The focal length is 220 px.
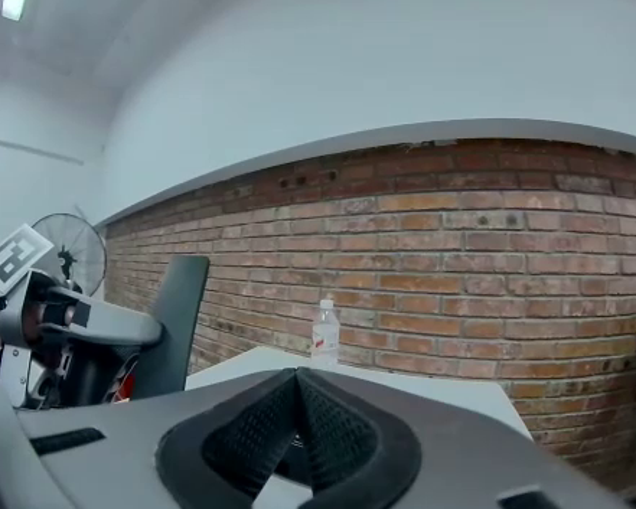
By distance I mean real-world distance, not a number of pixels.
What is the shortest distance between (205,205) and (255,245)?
409 mm

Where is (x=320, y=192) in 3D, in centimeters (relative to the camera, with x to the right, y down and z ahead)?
(1.2, -21.5, 74.4)

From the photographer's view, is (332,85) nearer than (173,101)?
Yes

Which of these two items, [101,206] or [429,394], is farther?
[101,206]

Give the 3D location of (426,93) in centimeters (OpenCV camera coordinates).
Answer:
(29.6, -42.9, 48.5)

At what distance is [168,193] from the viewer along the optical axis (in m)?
1.000

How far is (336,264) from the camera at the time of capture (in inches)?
27.62

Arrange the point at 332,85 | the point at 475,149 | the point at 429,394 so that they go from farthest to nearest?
the point at 332,85 → the point at 475,149 → the point at 429,394

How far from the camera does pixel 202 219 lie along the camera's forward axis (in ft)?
3.266

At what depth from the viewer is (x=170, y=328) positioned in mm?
165

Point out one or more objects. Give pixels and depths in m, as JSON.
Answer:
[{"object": "held handset", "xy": [176, 312], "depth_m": 0.176}]

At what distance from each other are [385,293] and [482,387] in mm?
387

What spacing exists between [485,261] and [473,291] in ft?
0.290

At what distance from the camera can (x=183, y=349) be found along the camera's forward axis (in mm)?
155

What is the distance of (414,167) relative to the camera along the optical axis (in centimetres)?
62.4

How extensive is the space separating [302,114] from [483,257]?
2.236 feet

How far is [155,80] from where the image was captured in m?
1.260

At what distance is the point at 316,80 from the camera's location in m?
0.620
